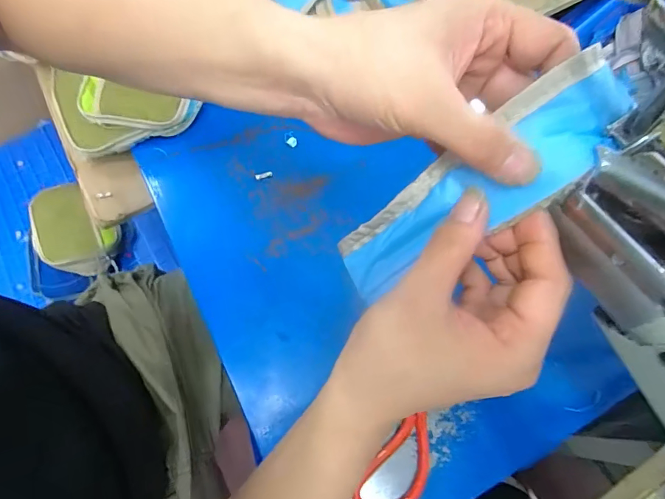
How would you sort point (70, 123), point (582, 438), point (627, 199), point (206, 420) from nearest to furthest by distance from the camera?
point (627, 199), point (206, 420), point (70, 123), point (582, 438)

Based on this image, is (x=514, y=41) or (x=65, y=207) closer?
(x=514, y=41)

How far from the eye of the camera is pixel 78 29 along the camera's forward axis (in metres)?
0.239

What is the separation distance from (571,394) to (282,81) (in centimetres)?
39.2

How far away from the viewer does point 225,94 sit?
0.234 m

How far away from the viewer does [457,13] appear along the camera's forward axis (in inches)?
7.52

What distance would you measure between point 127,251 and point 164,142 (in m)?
0.381

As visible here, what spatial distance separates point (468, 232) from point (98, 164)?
53.0cm

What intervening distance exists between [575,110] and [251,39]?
158 millimetres

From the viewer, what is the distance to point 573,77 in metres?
0.191

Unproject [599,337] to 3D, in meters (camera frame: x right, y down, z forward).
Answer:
(0.265, 0.088, 0.409)

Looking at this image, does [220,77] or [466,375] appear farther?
[220,77]

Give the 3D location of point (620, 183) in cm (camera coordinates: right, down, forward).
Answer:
(12.4, -2.8, 17.7)

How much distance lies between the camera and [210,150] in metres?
0.538

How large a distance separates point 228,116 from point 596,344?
50.1 centimetres

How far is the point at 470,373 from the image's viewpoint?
0.643 feet

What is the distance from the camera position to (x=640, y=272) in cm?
18.3

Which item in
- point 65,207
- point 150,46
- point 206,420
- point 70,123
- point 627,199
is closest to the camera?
point 627,199

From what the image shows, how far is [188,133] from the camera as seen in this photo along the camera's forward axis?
541mm

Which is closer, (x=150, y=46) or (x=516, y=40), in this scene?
(x=516, y=40)

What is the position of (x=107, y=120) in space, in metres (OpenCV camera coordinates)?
(-0.284, -0.162, 0.518)

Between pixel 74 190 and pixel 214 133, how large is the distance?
48.6 centimetres

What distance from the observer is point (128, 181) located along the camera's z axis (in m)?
0.553
